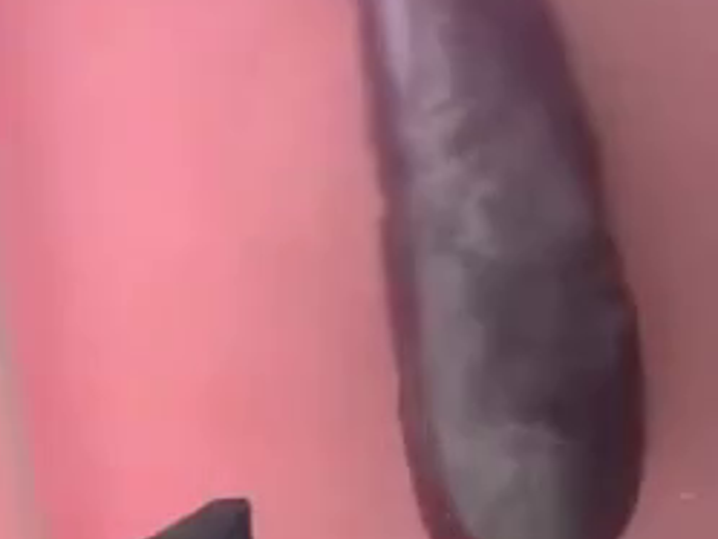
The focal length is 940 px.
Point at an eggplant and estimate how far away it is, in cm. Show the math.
Pixel: (514, 332)
Edge pixels: (383, 237), (604, 212)
Apparent size = √((604 − 383)² + (237 − 212)²) = 222 px
Actual size ≈ 3.7 cm
Distance = focal length × actual size ÷ apparent size = 940 × 3.7 ÷ 222 = 15.7 cm
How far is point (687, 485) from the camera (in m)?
0.190
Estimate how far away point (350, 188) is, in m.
0.183
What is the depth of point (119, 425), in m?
0.197
